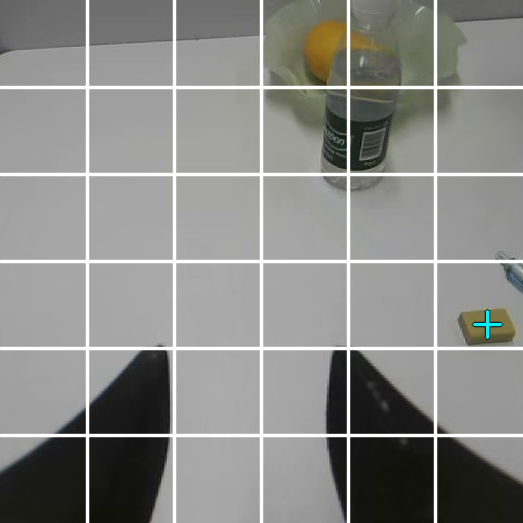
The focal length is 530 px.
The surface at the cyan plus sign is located 12.5 in from the end effector's fingertips.
